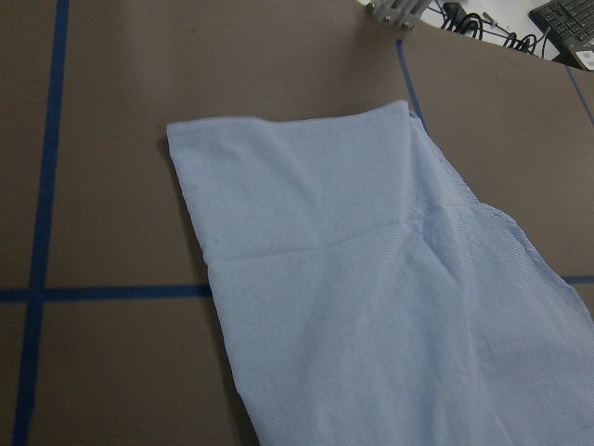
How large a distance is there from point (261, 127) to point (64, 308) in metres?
0.24

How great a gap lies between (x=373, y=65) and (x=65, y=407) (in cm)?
48.2

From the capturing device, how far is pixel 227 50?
453 millimetres

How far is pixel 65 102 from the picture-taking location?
35.4cm

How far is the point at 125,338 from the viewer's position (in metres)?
0.30

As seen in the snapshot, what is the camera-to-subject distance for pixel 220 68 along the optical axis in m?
0.44

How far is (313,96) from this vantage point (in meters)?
0.48

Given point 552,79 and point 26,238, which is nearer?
point 26,238

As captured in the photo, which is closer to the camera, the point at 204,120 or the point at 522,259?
the point at 204,120

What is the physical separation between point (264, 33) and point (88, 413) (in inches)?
16.09

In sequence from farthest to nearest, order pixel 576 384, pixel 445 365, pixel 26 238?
pixel 576 384 > pixel 445 365 > pixel 26 238

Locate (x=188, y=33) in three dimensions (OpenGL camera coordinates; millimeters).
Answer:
(-111, 195, -440)

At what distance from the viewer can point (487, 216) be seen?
0.51 meters

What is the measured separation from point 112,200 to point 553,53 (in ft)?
3.58

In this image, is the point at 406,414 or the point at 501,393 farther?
the point at 501,393

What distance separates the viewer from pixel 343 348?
0.36 meters

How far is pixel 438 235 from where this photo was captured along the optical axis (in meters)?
0.46

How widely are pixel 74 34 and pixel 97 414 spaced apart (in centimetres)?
31.9

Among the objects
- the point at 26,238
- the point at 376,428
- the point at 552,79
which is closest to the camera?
the point at 26,238

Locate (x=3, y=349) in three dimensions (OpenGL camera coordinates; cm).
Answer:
(-18.4, -7.8, -26.9)

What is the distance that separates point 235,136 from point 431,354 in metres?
0.27

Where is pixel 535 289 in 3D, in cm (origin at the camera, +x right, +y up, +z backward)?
(27.1, -7.3, -49.0)

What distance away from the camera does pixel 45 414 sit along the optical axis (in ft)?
0.87
